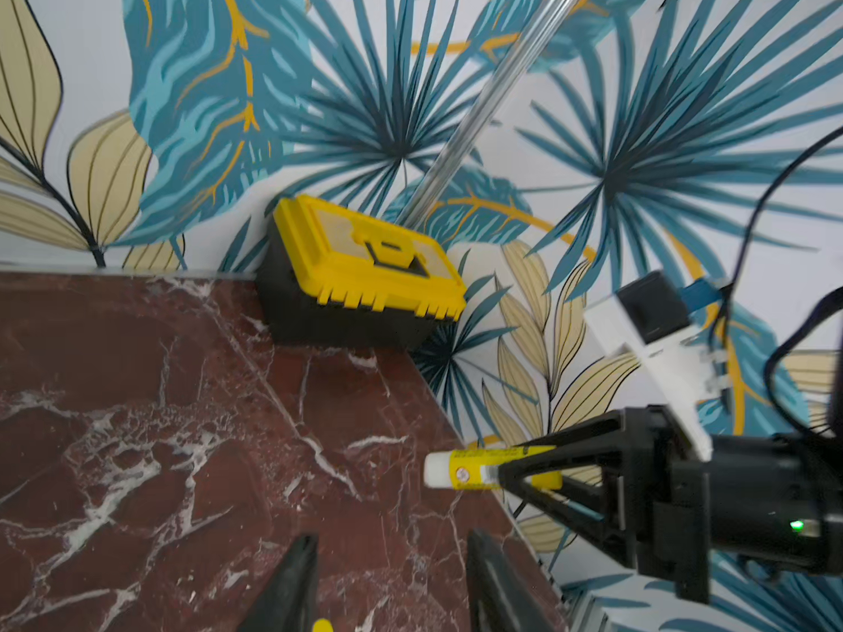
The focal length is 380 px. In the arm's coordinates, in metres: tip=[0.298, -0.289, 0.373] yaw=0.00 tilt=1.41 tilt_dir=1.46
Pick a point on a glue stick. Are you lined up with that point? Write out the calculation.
Glue stick: at (471, 472)
Spot straight below the gripper: below the picture
Error right in the picture ~ 0.125 m
Error up in the picture ~ 0.108 m
Picture right, in the arm's axes = (cos(yaw), sin(yaw)) = (cos(0.00), sin(0.00)) = (1.000, 0.000)
Picture up, in the arm's axes = (-sin(yaw), cos(yaw)) = (0.000, 1.000)
Move = error right * picture right + error up * picture up = 0.125 * (1.000, 0.000) + 0.108 * (0.000, 1.000) = (0.125, 0.108) m
Target = tip + move = (0.298, -0.289) + (0.125, 0.108) = (0.423, -0.181) m
Length of the move = sqrt(0.125**2 + 0.108**2) = 0.165 m
Lined up (within 0.02 m)? 0.165 >= 0.02, so no
